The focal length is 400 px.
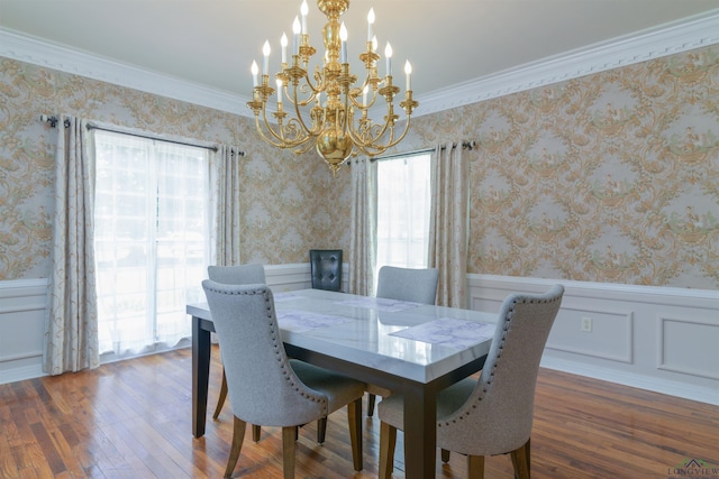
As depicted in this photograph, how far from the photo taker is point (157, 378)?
10.4 feet

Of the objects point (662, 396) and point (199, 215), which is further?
point (199, 215)

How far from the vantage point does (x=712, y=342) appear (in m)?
2.70

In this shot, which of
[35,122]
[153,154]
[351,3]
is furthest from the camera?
[153,154]

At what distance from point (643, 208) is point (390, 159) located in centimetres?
244

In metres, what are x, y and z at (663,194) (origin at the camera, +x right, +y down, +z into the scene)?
(2.23, -0.33, 2.90)

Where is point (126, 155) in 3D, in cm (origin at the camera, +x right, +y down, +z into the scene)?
(-210, -76, 356)

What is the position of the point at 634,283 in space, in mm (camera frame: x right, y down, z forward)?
(2098, 335, 3021)

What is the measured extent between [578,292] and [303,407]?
102 inches

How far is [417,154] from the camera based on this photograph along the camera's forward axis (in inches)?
167

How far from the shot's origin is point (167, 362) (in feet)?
11.6

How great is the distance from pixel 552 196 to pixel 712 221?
3.48 feet

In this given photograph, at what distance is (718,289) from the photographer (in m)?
2.70

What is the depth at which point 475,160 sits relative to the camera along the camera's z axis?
12.7 ft

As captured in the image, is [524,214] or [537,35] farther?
[524,214]

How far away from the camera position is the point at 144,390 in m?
2.93

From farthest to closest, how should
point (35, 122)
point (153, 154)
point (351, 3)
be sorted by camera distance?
1. point (153, 154)
2. point (35, 122)
3. point (351, 3)

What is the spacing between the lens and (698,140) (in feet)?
9.11

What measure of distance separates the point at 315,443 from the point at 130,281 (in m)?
2.41

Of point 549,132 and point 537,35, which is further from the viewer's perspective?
point 549,132

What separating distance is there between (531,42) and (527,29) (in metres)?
0.22

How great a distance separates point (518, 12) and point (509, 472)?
8.98ft

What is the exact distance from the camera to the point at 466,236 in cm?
387
